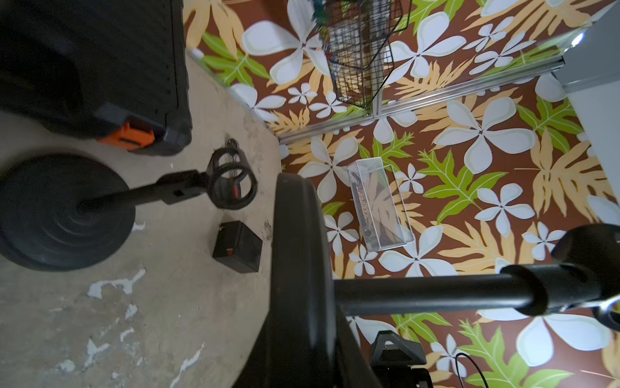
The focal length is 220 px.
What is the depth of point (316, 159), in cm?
88.8
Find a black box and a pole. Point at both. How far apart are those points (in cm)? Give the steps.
Black box: at (237, 248), depth ≈ 41.2 cm
Pole: at (455, 293), depth ≈ 10.9 cm
Offset in the image plane ≈ 21.4 cm
Depth offset = 41.2 − 10.9 = 30.3 cm
Distance = √(offset in the image plane² + depth offset²) = √(21.4² + 30.3²) = 37.1 cm
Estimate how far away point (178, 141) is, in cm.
28.7
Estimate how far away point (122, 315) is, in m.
0.257
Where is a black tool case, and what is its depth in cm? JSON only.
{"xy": [93, 71], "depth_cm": 20.0}
